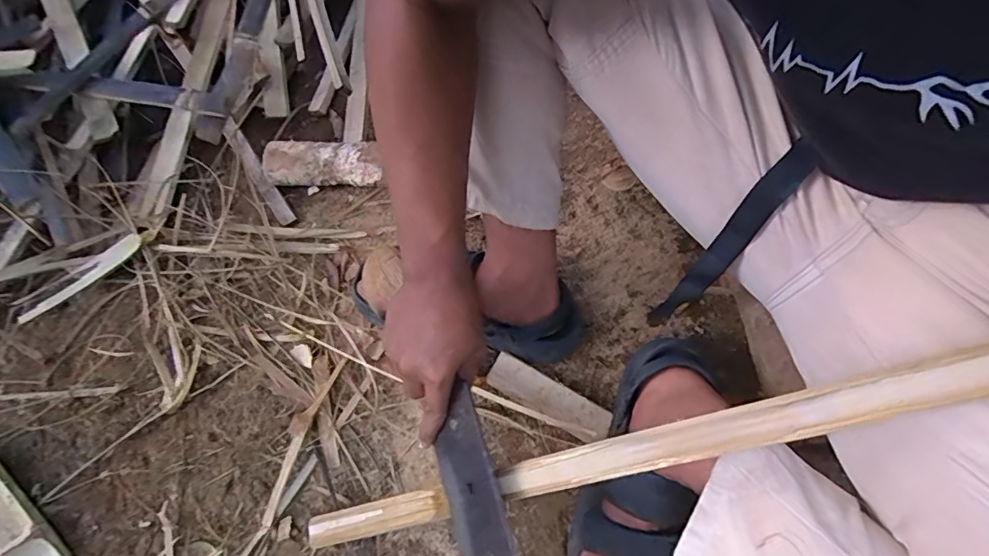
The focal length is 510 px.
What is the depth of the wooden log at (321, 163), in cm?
70.3
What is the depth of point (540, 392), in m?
0.57
